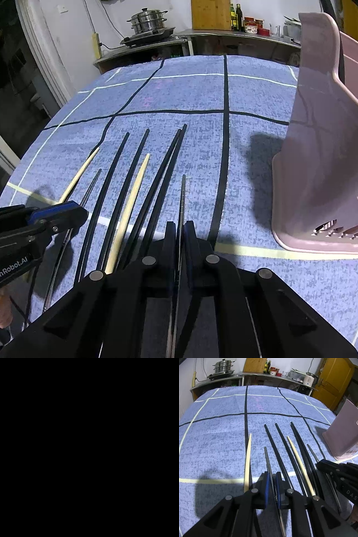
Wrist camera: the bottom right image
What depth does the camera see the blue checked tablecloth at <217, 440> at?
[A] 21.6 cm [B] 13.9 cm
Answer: B
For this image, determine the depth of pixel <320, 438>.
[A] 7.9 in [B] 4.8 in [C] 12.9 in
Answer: A
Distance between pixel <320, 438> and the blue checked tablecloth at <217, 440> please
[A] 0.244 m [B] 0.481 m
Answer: A
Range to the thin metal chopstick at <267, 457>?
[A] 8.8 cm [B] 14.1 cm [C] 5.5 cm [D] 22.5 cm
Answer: B
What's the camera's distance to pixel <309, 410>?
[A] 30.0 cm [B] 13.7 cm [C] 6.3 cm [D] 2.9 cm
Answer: A
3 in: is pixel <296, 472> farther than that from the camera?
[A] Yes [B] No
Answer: A
